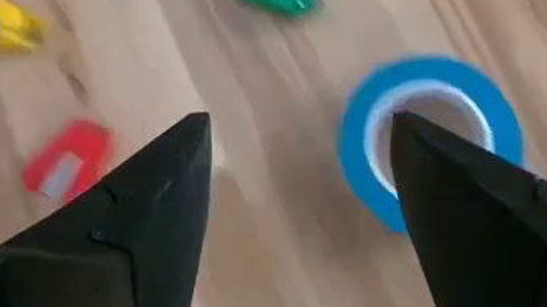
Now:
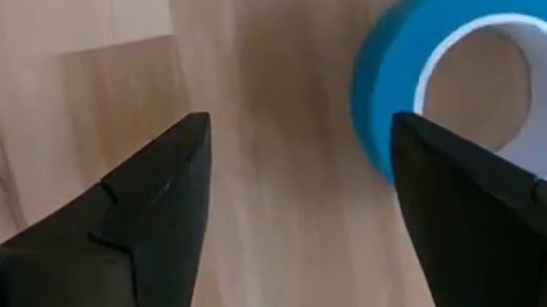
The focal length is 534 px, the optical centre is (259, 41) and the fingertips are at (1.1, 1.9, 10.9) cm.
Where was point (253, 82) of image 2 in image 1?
[283, 178]
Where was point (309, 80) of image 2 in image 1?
[319, 169]
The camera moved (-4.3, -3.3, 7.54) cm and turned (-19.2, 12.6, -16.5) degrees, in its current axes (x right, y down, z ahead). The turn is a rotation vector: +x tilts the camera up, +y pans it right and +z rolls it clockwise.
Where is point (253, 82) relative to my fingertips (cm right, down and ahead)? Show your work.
In image 1: (283, 178)
Lens distortion: small
Without the rotation = (283, 178) rotated by (19.2, -12.6, 16.5) degrees = (152, -17)
Disparity in x = 152 - 253 = -101 px
Pixels from centre = 152 - 259 = -107 px
Depth = (focal length · move right - pixels from centre · move ahead) / disparity = (534 · (-4.3) - (-107) · 7.54) / (-101) = (-2296.2 - (-806.78)) / (-101) = -1489.42 / (-101) = 14.7 cm
Right of the camera = (x - centre x) · depth / focal length = (253 - 259) · 14.7 / 534 = -0.2 cm
Down from the camera = (y - centre y) · depth / focal length = (82 - 41) · 14.7 / 534 = 1.1 cm
Offset = (right, down, depth) - fingertips = (-0.2, 1.1, 14.7) - (1.1, 1.9, 10.9) = (-1.3, -0.8, 3.8) cm
Would closing now pinch that exact spot? no
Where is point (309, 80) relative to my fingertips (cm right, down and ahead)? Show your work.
In image 1: (319, 169)
Lens distortion: small
Without the rotation = (319, 169) rotated by (19.2, -12.6, 16.5) degrees = (189, -16)
Disparity in x = 189 - 309 = -120 px
Pixels from centre = 189 - 259 = -70 px
Depth = (focal length · move right - pixels from centre · move ahead) / disparity = (534 · (-4.3) - (-70) · 7.54) / (-120) = (-2296.2 - (-527.8)) / (-120) = -1768.4 / (-120) = 14.7 cm
Right of the camera = (x - centre x) · depth / focal length = (309 - 259) · 14.7 / 534 = 1.4 cm
Down from the camera = (y - centre y) · depth / focal length = (80 - 41) · 14.7 / 534 = 1.1 cm
Offset = (right, down, depth) - fingertips = (1.4, 1.1, 14.7) - (1.1, 1.9, 10.9) = (0.3, -0.8, 3.8) cm
Would closing now pinch that exact spot? no
